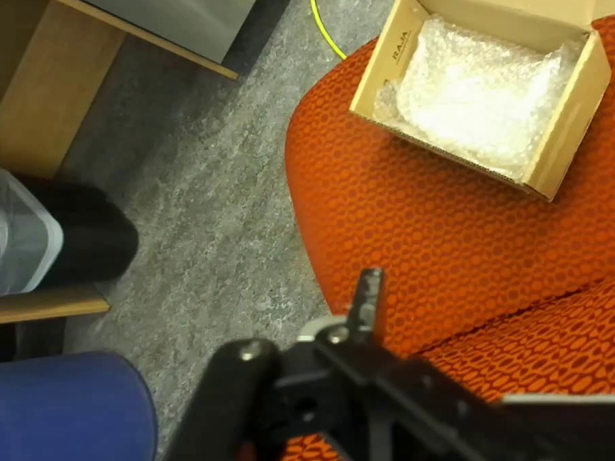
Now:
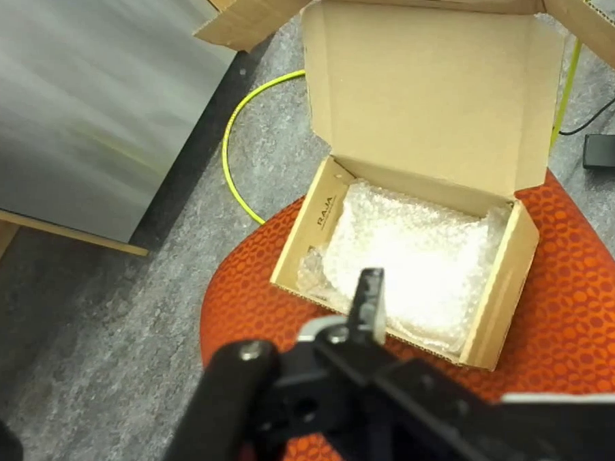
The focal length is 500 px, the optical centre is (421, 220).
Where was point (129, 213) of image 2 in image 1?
[222, 35]
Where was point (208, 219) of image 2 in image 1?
[293, 50]
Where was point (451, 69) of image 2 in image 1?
out of view
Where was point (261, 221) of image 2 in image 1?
[343, 56]
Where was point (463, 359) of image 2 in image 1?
[525, 179]
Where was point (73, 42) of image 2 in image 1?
out of view
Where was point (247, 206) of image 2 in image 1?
[331, 40]
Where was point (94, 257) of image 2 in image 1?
[190, 76]
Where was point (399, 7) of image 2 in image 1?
out of view
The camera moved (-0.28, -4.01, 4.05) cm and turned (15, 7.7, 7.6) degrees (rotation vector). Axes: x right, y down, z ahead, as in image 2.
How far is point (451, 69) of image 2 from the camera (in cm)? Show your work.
Same point in image 1: out of view, so can't triangulate
Estimated depth ~ 42.9 cm
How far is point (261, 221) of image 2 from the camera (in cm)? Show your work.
Same point in image 1: (343, 56)
Lens distortion: small
Corrected for the turn = (343, 56) rotated by (-15, -7.7, -7.6) degrees = (265, 205)
Parallax in y = 205 - 221 = -16 px
Pixels from centre = 205 - 220 = -15 px
Depth = (focal length * move down - pixels from centre * move ahead) / parallax = (500 * (-4.01) - (-15) * 4.05) / (-16) = (-2005 - (-60.75)) / (-16) = -1944.25 / (-16) = 121.5 cm
